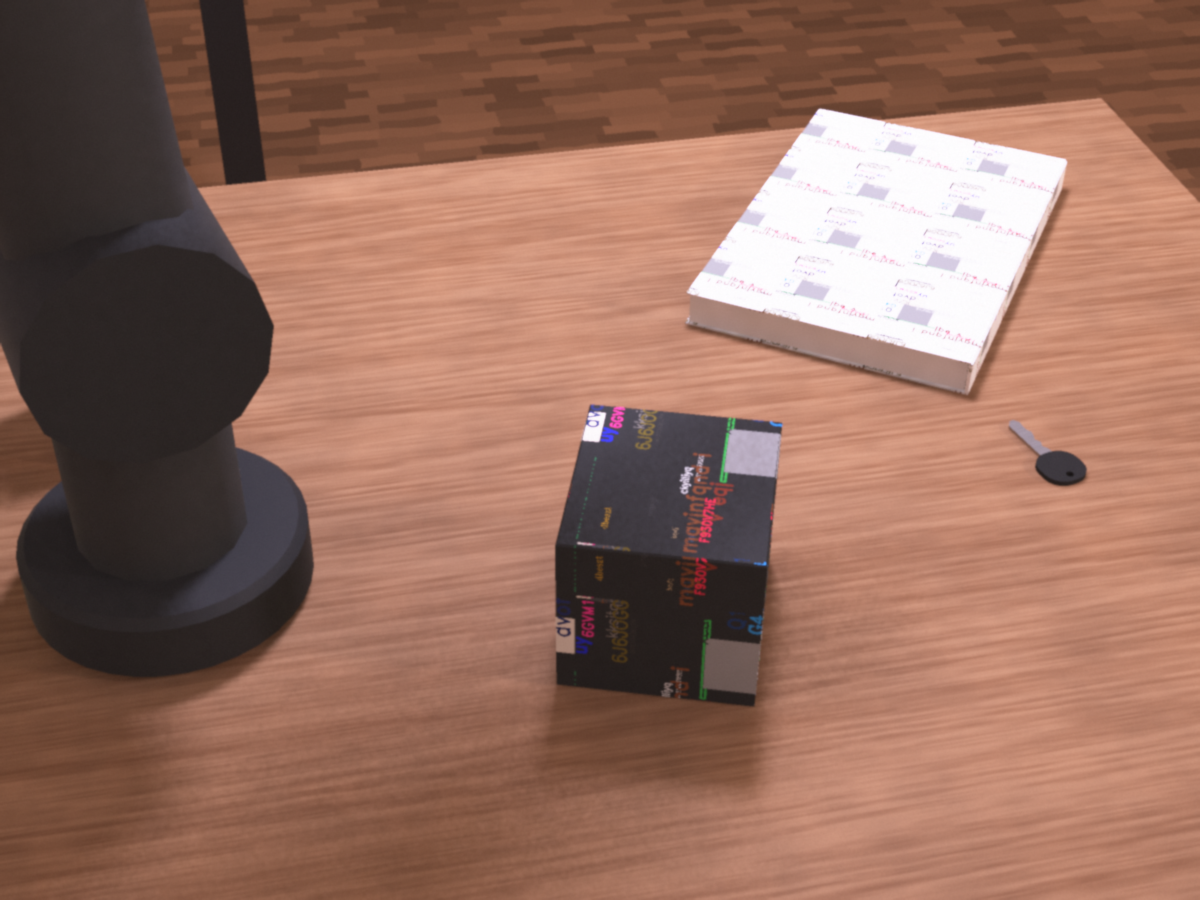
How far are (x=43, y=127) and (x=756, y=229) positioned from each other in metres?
0.49

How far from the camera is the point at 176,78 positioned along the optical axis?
9.924 ft

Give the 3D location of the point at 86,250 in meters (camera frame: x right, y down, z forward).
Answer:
(-0.187, -0.073, 0.631)

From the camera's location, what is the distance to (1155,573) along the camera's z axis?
0.81 m

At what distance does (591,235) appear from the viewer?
3.386 ft

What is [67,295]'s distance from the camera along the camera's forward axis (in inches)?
24.70

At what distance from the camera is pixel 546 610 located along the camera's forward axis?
2.569ft

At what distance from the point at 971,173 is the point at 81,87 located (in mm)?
607

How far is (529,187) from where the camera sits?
1075mm

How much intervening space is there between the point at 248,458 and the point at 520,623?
0.499ft

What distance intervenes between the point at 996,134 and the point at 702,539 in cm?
54.3

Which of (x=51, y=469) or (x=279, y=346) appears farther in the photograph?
(x=279, y=346)

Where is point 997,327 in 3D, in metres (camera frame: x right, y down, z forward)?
(0.219, -0.068, 0.957)

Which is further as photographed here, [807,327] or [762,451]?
[807,327]

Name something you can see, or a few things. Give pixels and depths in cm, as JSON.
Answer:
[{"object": "key", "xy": [1050, 460], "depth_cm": 86.5}, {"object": "box", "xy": [666, 554], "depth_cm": 69.1}]

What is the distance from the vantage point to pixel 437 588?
794 millimetres

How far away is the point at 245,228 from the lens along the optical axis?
1035 millimetres

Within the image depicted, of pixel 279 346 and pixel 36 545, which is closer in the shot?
pixel 36 545
